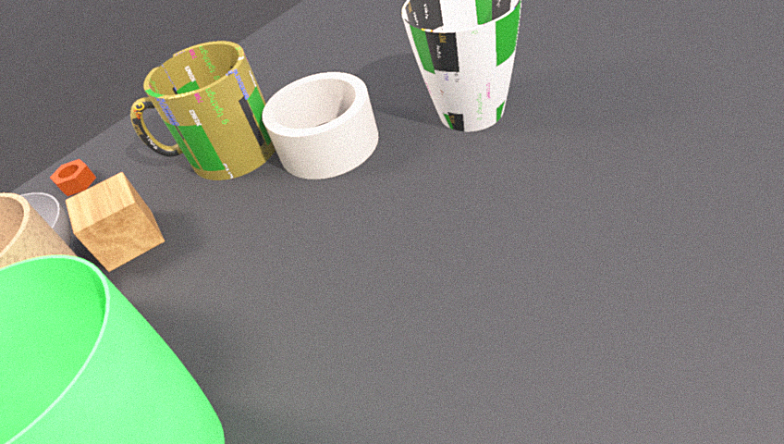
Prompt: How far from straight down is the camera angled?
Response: 45°

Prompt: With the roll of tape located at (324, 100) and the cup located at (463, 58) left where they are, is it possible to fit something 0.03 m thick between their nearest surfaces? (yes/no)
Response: yes

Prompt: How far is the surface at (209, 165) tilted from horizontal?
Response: 89°

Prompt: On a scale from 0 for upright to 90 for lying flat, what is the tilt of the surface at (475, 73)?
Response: 9°

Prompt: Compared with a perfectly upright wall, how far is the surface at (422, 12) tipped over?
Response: 7°

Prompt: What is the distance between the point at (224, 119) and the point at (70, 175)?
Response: 0.21 m

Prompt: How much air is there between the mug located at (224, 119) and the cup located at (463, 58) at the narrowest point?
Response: 0.14 m

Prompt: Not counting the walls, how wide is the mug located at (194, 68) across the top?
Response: 0.08 m

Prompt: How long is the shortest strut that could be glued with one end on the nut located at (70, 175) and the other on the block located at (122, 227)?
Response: 0.09 m

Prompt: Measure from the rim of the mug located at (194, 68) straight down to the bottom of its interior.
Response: 0.09 m

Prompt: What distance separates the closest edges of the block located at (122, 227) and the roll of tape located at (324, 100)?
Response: 0.12 m

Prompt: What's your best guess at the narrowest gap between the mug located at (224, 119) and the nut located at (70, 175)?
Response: 0.08 m

